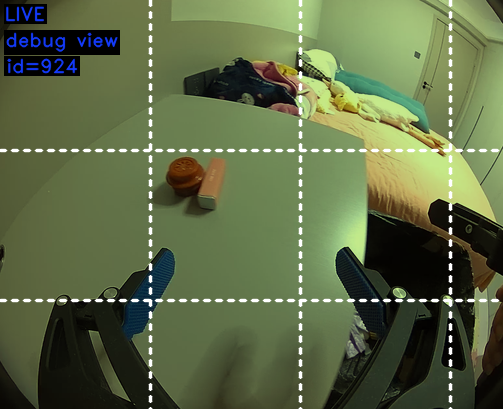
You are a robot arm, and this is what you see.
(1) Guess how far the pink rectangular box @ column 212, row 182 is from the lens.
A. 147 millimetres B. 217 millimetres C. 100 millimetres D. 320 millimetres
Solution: B.
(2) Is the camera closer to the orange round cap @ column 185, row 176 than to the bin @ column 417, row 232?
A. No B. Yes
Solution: B.
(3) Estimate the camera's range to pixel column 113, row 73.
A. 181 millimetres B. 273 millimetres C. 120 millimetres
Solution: B.
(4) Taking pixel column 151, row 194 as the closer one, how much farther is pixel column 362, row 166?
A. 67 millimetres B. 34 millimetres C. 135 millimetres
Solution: A.
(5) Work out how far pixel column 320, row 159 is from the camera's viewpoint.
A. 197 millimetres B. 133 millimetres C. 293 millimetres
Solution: C.
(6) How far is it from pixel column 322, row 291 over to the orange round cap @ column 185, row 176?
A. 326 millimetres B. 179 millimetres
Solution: B.
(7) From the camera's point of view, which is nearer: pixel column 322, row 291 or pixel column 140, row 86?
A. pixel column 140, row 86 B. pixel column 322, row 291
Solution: B.
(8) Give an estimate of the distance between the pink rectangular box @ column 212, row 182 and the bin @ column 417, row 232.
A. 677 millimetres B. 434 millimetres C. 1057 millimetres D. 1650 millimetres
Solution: B.
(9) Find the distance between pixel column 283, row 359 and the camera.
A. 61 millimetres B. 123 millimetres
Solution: B.
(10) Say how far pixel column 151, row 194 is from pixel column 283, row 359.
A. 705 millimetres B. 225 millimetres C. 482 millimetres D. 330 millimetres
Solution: B.
